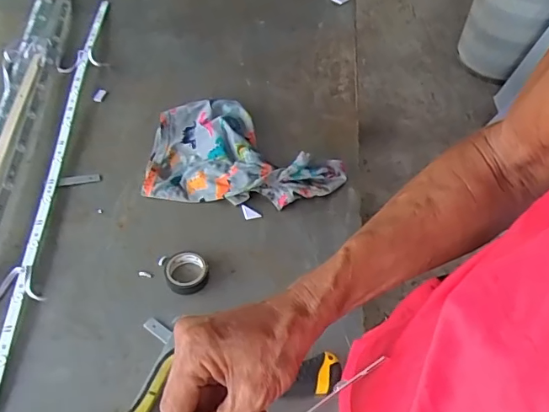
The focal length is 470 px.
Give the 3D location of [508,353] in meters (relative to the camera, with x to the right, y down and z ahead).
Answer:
(0.123, 0.078, 0.249)

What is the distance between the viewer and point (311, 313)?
1.060ft

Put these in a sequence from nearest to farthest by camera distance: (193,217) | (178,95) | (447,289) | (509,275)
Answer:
(509,275), (447,289), (193,217), (178,95)

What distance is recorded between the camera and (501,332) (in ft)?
0.823

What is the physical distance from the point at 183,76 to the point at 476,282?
69.9 centimetres

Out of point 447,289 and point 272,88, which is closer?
point 447,289

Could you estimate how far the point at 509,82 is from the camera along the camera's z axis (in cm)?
212.5

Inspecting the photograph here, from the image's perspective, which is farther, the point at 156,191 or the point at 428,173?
the point at 156,191

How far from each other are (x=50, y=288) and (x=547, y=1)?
221.9 centimetres

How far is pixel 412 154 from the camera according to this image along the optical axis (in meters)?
1.879

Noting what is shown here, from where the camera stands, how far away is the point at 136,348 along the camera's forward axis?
54.6cm

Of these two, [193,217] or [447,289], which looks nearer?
[447,289]

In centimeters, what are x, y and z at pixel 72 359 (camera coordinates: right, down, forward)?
(-22.5, 17.1, 53.1)

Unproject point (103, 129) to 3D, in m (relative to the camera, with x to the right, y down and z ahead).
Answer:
(-0.280, -0.125, 0.779)

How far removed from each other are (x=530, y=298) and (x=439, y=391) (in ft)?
0.254

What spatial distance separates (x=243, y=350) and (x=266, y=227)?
1.226 feet

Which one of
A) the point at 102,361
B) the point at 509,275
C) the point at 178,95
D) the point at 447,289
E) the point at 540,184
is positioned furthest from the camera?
the point at 178,95

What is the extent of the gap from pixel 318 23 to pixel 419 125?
3.653 ft

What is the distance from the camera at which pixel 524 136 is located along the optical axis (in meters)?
0.348

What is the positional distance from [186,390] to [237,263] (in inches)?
13.17

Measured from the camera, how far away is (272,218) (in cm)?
67.4

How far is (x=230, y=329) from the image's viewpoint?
303 millimetres

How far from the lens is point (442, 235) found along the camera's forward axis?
1.238 ft
